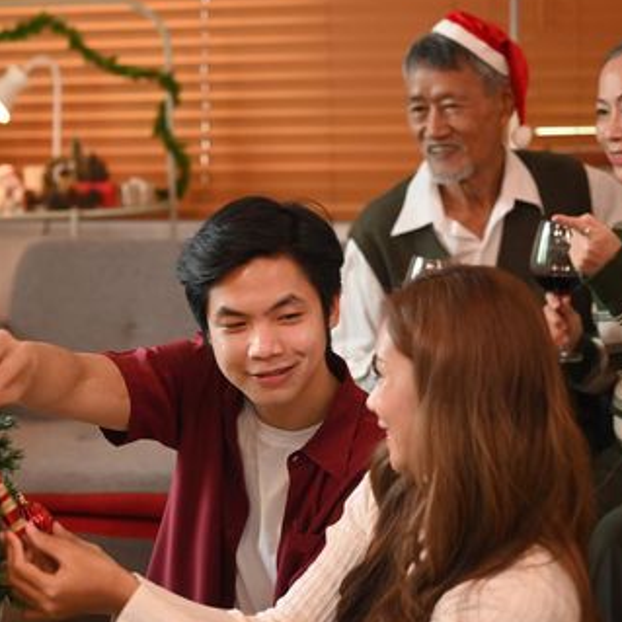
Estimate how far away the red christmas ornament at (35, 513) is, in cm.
168.5
